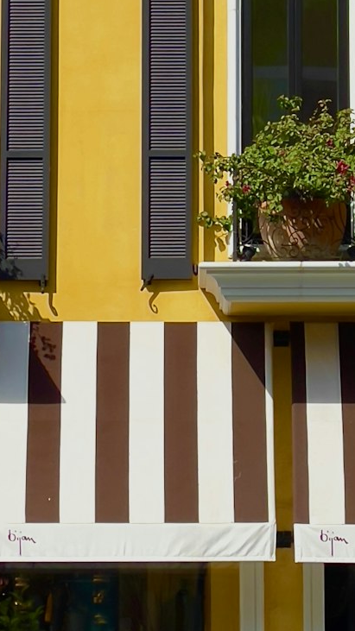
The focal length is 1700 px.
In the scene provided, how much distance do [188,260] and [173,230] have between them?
0.79 feet

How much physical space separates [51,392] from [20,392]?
223mm

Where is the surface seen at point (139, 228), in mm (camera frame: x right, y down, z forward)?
(-279, -640, 12462)

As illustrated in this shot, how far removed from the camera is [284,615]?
12.3m

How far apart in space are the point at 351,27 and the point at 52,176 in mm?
2493

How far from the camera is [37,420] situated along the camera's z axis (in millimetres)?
12035

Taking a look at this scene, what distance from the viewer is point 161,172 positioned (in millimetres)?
12403

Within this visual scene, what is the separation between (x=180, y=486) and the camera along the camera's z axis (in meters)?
11.8

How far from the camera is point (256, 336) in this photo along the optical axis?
1233 cm

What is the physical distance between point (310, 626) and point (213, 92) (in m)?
3.95

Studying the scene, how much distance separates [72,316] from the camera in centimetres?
1238

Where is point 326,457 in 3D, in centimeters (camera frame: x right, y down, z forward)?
(104, 99, 1196)

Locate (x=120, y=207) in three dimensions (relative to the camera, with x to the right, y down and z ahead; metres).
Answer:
(-0.42, -0.79, 12.48)

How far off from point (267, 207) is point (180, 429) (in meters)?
1.67

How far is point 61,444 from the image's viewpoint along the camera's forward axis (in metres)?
11.9

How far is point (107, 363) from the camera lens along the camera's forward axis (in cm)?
1218

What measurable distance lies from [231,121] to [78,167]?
1.18 metres

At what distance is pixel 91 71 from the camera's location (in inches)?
496
